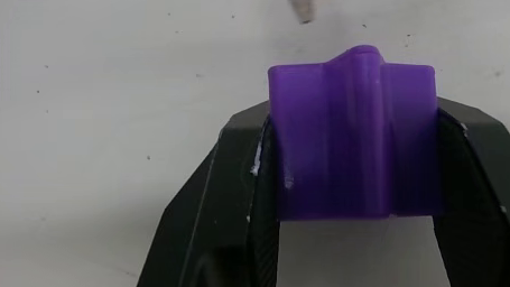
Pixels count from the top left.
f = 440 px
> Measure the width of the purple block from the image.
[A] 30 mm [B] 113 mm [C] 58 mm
[A]
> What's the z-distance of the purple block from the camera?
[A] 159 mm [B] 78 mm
[B]
